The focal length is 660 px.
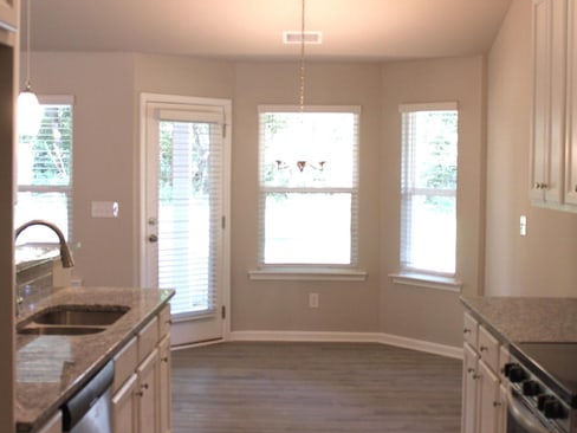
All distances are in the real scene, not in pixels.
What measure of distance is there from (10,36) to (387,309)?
467 cm

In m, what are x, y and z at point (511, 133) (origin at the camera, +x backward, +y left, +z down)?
(-4.55, -1.55, -0.58)

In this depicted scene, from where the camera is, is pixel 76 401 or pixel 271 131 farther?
pixel 271 131

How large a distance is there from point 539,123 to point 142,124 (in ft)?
10.4

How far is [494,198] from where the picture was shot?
4.95m

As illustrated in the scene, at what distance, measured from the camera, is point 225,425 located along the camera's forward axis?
390cm

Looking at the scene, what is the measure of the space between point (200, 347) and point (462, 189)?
2.53 metres

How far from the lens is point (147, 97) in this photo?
17.2ft

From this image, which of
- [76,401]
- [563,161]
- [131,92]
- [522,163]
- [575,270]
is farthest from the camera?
[131,92]

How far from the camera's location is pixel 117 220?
5.22 m

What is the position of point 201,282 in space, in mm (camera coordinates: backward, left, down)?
(-5667, 745, 562)

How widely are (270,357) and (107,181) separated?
190cm

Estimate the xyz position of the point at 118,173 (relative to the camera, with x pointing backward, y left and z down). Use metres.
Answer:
(-5.20, 1.34, -0.34)

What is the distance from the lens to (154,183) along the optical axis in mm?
5325

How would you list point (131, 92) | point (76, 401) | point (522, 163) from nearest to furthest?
1. point (76, 401)
2. point (522, 163)
3. point (131, 92)

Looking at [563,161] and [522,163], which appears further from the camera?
[522,163]

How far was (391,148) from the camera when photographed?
18.5ft

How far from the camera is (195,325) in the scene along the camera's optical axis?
562 centimetres

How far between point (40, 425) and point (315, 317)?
4.22m

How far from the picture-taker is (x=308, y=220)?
230 inches

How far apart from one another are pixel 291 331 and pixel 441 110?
2300 millimetres

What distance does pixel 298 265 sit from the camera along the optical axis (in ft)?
19.2
